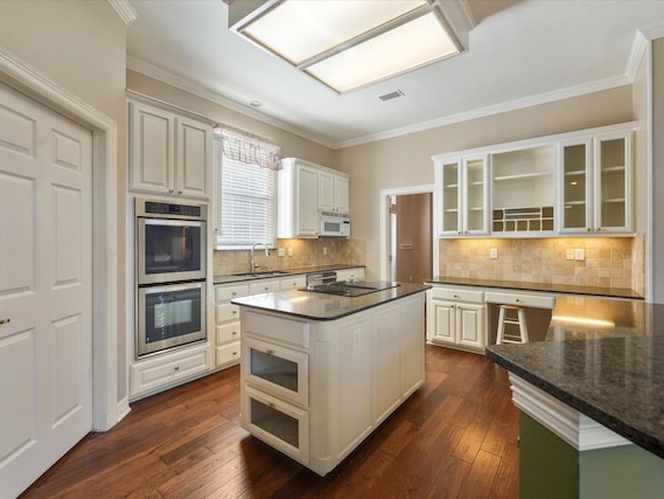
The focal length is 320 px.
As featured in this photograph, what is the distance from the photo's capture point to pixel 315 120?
179 inches

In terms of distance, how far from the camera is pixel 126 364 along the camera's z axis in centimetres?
250

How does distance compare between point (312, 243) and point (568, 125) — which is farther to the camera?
point (312, 243)

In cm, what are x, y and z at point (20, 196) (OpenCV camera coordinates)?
(-162, -27, 170)

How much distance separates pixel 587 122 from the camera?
11.3ft

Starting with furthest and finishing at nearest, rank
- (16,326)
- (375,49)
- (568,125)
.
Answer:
(568,125), (375,49), (16,326)

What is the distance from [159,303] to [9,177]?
1369mm

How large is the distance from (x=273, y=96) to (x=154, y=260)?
2303mm

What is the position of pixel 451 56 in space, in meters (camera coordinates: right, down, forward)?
(0.78, -1.25, 2.06)

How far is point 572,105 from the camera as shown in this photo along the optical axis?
139 inches

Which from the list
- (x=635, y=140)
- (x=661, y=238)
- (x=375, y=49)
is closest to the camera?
(x=375, y=49)

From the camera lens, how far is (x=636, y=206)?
2.95 m

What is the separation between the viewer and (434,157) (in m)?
4.08

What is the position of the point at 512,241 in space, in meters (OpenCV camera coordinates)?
(2.20, -0.10, 3.84)

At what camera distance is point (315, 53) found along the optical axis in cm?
206

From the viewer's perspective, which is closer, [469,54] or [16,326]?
[16,326]

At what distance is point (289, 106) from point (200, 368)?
3.18 metres

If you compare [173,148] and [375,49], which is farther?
[173,148]

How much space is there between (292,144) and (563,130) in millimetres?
3441

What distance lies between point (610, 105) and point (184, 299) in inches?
185

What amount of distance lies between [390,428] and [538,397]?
169 cm

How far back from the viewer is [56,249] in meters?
1.95

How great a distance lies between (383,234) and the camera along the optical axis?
16.6 ft
